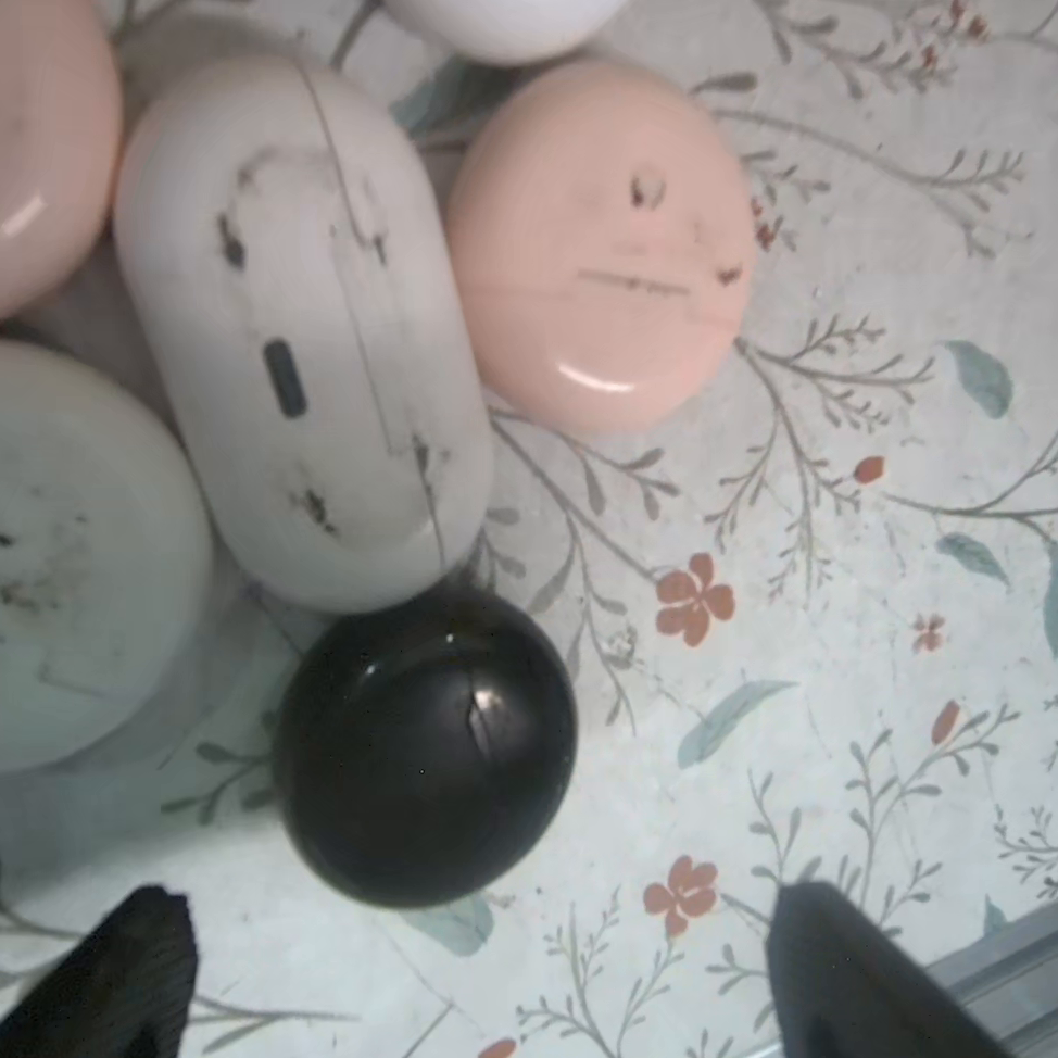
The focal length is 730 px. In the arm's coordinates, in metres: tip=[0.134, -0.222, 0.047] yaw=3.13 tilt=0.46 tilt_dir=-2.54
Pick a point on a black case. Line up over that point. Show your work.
Black case: pixel (425, 747)
Where the gripper would land: (430, 841)
Offset right in the picture: about -0.001 m
Offset up in the picture: about 0.015 m
Picture right, in the arm's axes = (cos(yaw), sin(yaw)) = (cos(3.13), sin(3.13)) = (-1.000, 0.012)
Picture up, in the arm's axes = (-sin(yaw), cos(yaw)) = (-0.012, -1.000)
Move = offset right * picture right + offset up * picture up = -0.001 * (-1.000, 0.012) + 0.015 * (-0.012, -1.000) = (0.001, -0.015) m
Target = tip + move = (0.134, -0.222) + (0.001, -0.015) = (0.135, -0.237) m
Distance to move = sqrt(0.001^2 + (-0.015)^2) = 0.015 m
Already lined up (within 0.02 m)? 0.015 < 0.02, so yes
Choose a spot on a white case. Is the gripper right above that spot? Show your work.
White case: pixel (300, 331)
Where the gripper would land: (430, 841)
Offset right in the picture: about -0.017 m
Offset up in the picture: about 0.070 m
Picture right, in the arm's axes = (cos(yaw), sin(yaw)) = (cos(3.13), sin(3.13)) = (-1.000, 0.012)
Picture up, in the arm's axes = (-sin(yaw), cos(yaw)) = (-0.012, -1.000)
Move = offset right * picture right + offset up * picture up = -0.017 * (-1.000, 0.012) + 0.070 * (-0.012, -1.000) = (0.016, -0.070) m
Target = tip + move = (0.134, -0.222) + (0.016, -0.070) = (0.150, -0.292) m
Distance to move = sqrt(0.016^2 + (-0.070)^2) = 0.072 m
Lined up (within 0.02 m)? 0.072 >= 0.02, so no
